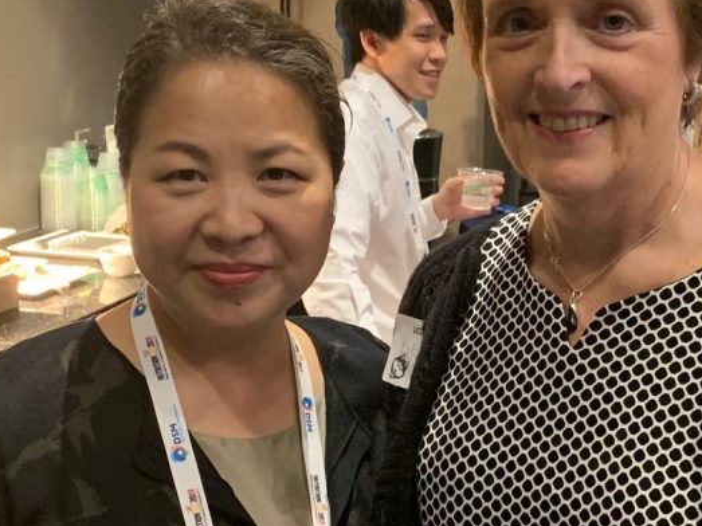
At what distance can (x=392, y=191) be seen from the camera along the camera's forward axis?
2.66 metres

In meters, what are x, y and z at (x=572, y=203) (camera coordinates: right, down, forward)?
(0.22, -0.06, 1.10)

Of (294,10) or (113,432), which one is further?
(294,10)

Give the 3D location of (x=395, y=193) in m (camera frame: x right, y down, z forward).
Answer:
(0.11, -0.17, 2.67)

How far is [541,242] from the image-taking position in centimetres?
122

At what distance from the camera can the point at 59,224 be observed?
338 centimetres

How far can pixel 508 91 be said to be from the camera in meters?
1.09

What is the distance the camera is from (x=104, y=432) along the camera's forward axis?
1105 millimetres

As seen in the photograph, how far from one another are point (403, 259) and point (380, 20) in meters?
0.61

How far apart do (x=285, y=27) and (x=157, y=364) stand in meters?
0.36

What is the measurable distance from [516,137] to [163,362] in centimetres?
42

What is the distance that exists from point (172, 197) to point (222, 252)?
7 centimetres

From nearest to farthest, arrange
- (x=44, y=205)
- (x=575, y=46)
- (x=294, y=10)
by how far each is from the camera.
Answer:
(x=575, y=46) < (x=44, y=205) < (x=294, y=10)

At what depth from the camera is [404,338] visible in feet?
4.27

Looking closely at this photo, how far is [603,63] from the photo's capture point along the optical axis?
1.02 m

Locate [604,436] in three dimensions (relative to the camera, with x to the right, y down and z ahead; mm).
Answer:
(244, 167, 1055)

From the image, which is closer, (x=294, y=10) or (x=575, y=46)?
(x=575, y=46)

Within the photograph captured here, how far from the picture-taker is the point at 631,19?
3.38 ft

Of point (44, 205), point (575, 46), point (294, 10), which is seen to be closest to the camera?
point (575, 46)

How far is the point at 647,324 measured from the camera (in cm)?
106

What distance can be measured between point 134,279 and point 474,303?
5.30 ft

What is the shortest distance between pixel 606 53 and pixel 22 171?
264 cm

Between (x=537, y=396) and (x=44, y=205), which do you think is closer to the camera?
(x=537, y=396)
